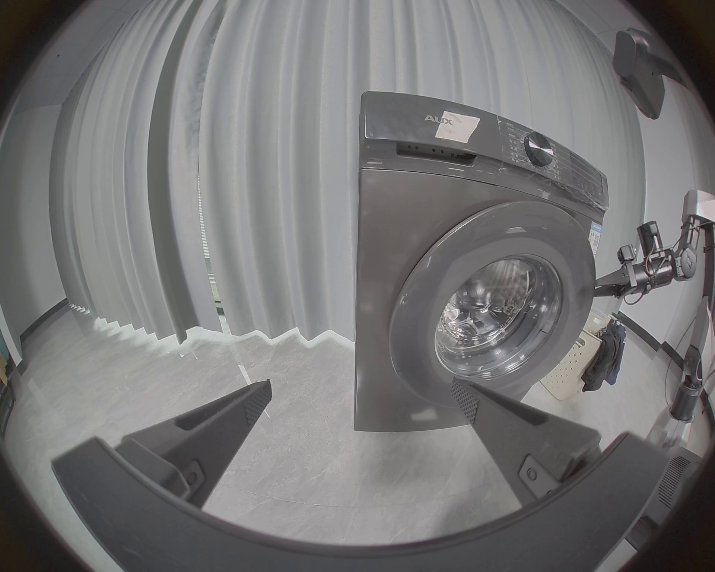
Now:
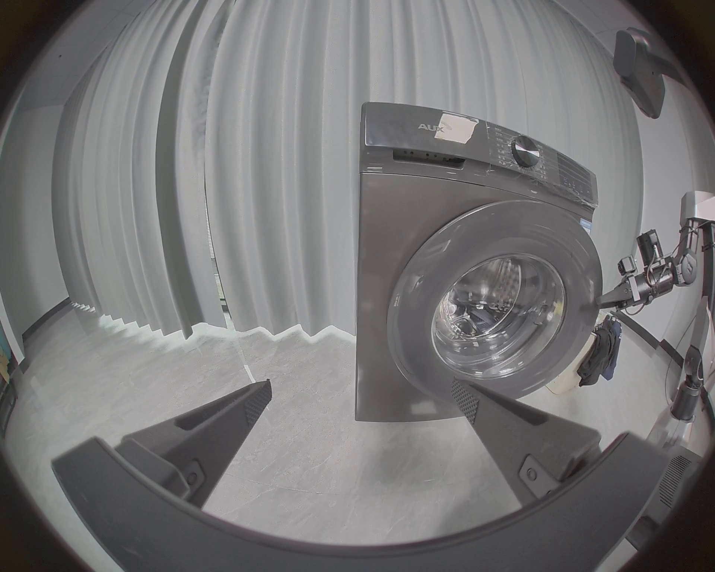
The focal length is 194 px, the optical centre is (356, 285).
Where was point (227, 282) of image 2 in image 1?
[222, 285]
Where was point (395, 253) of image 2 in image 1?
[398, 259]
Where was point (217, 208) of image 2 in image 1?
[211, 208]
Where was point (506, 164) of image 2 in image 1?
[519, 162]
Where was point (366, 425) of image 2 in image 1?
[366, 434]
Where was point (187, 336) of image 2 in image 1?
[181, 341]
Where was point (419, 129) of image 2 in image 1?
[425, 121]
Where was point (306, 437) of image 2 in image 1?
[303, 447]
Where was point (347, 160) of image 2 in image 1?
[346, 158]
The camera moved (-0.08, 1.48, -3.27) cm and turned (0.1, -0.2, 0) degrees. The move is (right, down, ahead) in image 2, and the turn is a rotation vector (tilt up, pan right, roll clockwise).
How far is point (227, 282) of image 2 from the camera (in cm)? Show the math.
In image 1: (222, 285)
Lens distortion: too large to triangulate
Estimated depth ≈ 85.5 cm
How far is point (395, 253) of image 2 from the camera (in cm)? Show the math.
In image 1: (398, 259)
Lens distortion: small
With the camera's turn undone = (398, 259) rotated by (-0.1, 0.2, 0) degrees = (399, 259)
Disparity in y = 259 - 253 = 6 px, too small to triangulate
Estimated depth ≈ 33.3 cm
